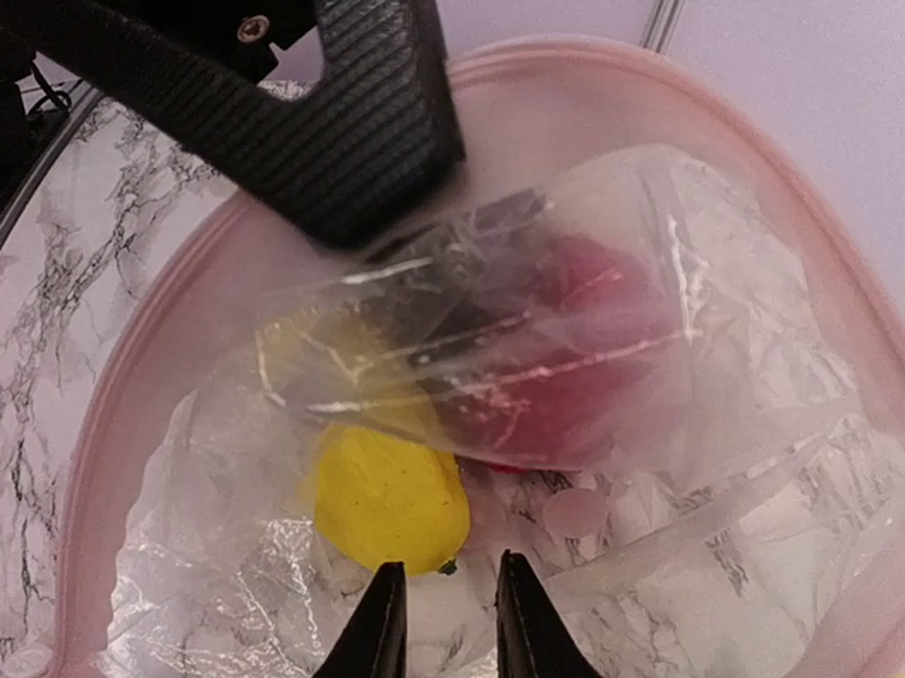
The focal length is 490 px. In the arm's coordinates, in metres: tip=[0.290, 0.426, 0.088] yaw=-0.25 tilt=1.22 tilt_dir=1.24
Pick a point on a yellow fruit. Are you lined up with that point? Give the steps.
Yellow fruit: at (390, 502)
Going straight down, the gripper lands at: (401, 634)
Offset right in the image ≈ -0.010 m
Offset up in the image ≈ 0.031 m
Image right, in the arm's axes = (cos(yaw), sin(yaw)) = (cos(-0.25), sin(-0.25)) = (0.969, -0.247)
Image up, in the arm's axes = (-sin(yaw), cos(yaw)) = (0.247, 0.969)
Move = offset right × image right + offset up × image up = -0.010 × (0.969, -0.247) + 0.031 × (0.247, 0.969) = (-0.002, 0.033) m
New position = tip + move = (0.290, 0.426) + (-0.002, 0.033) = (0.288, 0.459) m
Length of the move = √((-0.002)² + 0.033²) = 0.033 m
Lined up (within 0.02 m)? 0.033 ≥ 0.02, so no
